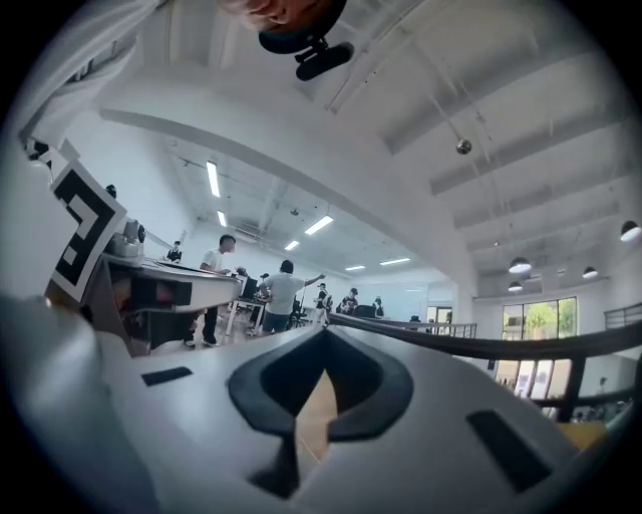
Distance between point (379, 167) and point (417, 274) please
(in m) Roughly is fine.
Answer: Close to 4.04 m.
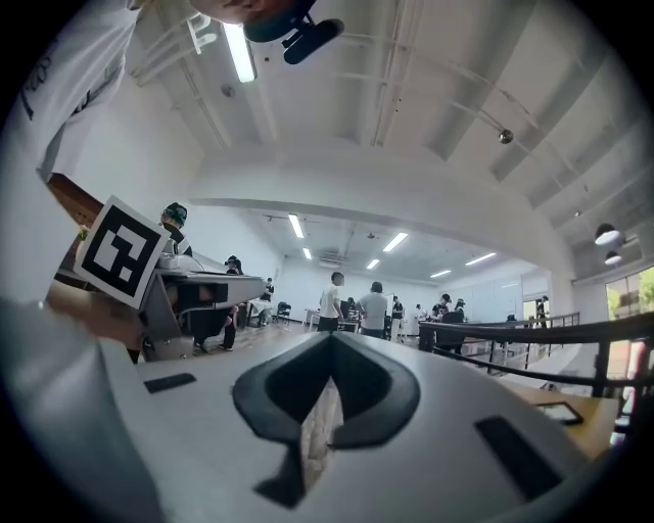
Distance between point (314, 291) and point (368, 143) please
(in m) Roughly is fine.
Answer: Close to 4.52 m.
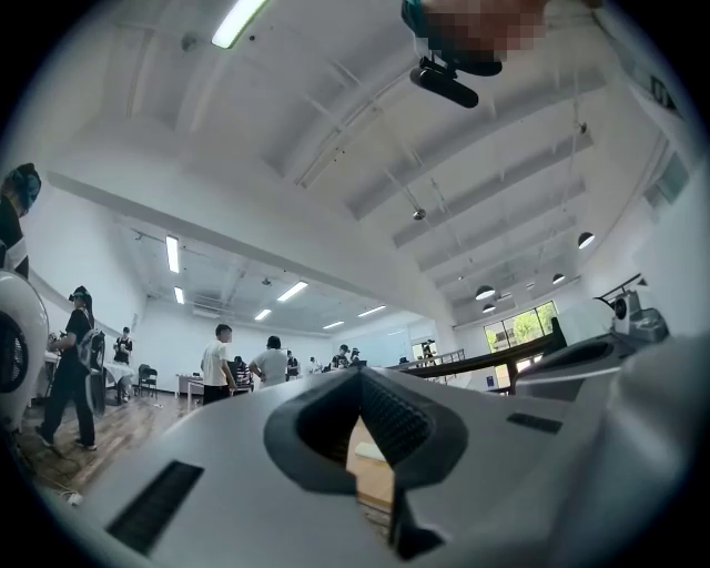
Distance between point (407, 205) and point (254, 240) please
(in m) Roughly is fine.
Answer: Close to 2.74 m.
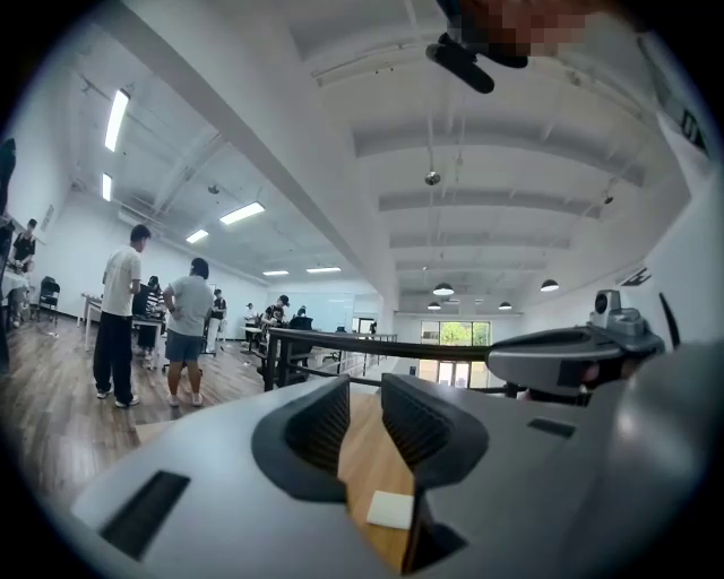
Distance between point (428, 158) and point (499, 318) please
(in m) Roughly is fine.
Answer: Close to 5.97 m.
